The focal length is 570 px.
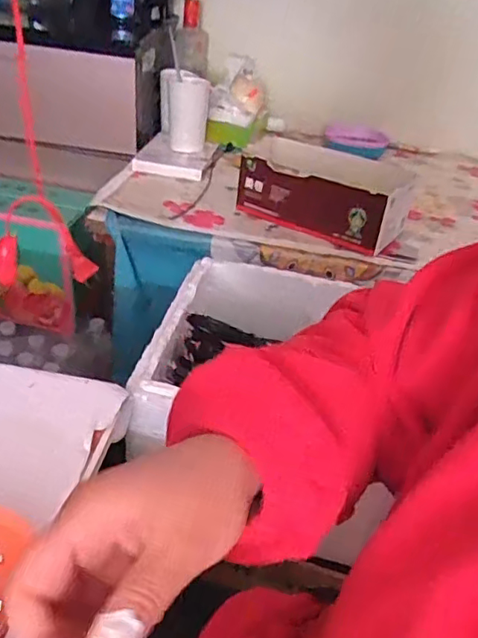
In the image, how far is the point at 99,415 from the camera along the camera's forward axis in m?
0.56

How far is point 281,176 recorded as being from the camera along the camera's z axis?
90.0 centimetres

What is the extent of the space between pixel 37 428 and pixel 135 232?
1.362 ft

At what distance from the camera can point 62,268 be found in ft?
3.42

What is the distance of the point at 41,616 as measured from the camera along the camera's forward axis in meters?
0.20

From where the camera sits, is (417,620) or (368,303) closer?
(417,620)

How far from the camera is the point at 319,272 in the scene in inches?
34.34

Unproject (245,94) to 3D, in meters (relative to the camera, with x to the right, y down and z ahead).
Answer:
(0.011, -0.438, 1.193)

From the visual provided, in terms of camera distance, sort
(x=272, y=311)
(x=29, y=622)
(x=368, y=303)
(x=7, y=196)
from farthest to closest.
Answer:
(x=7, y=196) > (x=272, y=311) > (x=368, y=303) > (x=29, y=622)

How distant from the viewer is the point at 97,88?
1066 mm

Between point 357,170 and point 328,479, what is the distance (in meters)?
0.83

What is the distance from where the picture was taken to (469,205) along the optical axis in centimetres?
111.4

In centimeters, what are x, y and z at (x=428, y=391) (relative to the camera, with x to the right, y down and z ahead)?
(10.6, 4.2, 31.7)

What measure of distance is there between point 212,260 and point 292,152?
9.62 inches

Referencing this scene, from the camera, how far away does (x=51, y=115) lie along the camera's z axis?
1077 millimetres

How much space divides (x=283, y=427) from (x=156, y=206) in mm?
721

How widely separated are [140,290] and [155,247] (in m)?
0.09

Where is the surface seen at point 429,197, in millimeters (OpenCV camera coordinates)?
(354, -220, 1100)

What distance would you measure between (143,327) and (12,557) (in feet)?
1.96

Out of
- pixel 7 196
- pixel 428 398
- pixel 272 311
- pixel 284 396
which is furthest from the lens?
pixel 7 196

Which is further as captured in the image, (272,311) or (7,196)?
(7,196)

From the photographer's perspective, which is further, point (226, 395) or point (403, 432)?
point (403, 432)

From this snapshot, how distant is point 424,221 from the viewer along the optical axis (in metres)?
1.01
